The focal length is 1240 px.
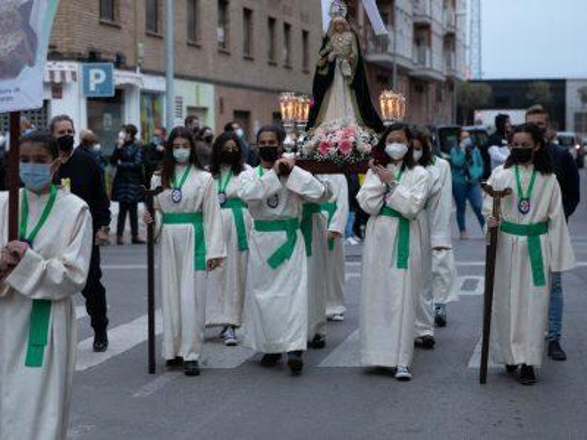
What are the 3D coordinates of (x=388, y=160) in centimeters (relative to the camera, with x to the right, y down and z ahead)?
(73, -46, 966)

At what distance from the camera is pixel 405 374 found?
919 cm

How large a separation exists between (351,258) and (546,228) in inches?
366

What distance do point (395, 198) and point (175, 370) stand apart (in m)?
2.17

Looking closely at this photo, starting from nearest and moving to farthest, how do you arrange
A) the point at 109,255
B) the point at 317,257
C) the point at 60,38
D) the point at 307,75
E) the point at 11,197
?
1. the point at 11,197
2. the point at 317,257
3. the point at 109,255
4. the point at 60,38
5. the point at 307,75

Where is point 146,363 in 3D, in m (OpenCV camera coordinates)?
(-1.19, 1.16, 10.00)

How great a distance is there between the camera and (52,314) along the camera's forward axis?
5827mm

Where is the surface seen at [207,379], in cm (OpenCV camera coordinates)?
(-64, 119, 929)

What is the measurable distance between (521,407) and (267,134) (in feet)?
10.0

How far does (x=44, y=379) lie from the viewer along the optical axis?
19.0 ft

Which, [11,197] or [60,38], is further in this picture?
[60,38]

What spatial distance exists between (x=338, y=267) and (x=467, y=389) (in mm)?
3323

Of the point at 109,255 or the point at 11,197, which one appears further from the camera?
the point at 109,255

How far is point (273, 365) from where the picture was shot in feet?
32.2

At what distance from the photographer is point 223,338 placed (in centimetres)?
1130

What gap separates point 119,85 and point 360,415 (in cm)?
2106

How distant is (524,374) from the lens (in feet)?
29.9

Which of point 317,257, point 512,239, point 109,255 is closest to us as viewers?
point 512,239

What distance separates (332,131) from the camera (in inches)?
442

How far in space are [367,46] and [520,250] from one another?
44203 mm

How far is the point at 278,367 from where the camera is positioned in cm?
979

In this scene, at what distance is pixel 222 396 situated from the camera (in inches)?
339

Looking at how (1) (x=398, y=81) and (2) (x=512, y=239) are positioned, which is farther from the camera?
(1) (x=398, y=81)
